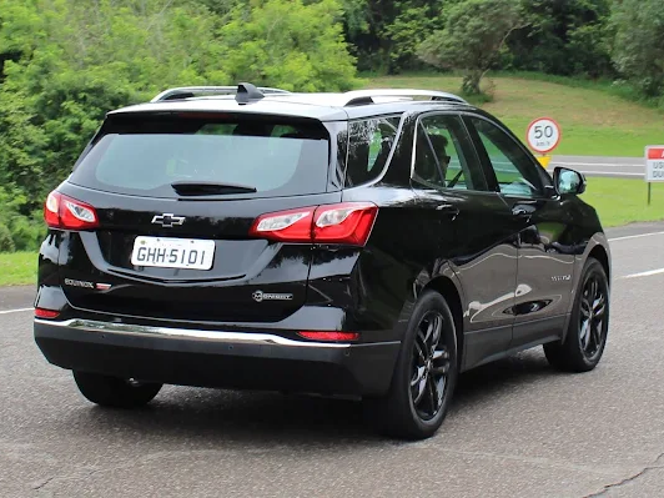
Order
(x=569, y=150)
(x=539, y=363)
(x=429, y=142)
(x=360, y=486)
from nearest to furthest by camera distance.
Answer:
(x=360, y=486)
(x=429, y=142)
(x=539, y=363)
(x=569, y=150)

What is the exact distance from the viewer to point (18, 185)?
75.1 feet

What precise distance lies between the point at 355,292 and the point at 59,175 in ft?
61.1

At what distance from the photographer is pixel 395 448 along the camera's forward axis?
6250 millimetres

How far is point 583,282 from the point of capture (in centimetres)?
853

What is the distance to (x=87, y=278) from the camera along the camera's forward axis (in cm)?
619

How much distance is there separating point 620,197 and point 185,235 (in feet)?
95.3

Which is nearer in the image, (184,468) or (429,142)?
(184,468)

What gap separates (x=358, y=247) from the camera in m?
5.89

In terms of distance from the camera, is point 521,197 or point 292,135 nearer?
point 292,135

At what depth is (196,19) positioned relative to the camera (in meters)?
30.9

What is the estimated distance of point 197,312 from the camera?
5926mm

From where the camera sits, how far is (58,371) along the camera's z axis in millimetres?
8174

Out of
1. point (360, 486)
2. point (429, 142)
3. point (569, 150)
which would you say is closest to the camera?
point (360, 486)

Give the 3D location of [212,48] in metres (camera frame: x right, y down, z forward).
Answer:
(-2.79, -4.71, 30.77)

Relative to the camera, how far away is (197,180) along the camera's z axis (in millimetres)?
6094

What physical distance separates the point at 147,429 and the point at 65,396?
3.32 feet

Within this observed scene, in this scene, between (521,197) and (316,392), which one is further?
(521,197)

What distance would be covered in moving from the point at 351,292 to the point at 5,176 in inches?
696

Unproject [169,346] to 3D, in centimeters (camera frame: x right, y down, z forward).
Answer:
(-73, 44, 592)

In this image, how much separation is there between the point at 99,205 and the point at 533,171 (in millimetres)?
3020

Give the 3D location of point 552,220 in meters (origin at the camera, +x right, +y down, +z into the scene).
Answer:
(1.35, -0.18, 8.05)

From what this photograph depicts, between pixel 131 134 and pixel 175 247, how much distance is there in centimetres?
79
